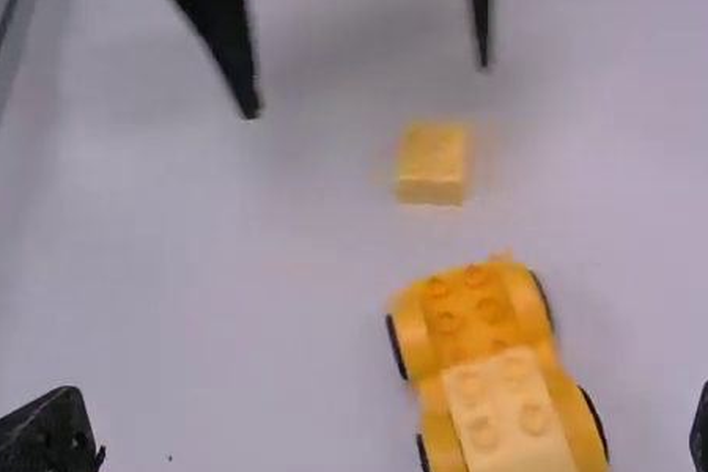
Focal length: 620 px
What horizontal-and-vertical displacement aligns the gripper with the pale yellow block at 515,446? 38 millimeters right and 80 millimeters down.
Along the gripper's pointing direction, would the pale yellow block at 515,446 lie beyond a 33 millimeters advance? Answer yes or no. Yes.
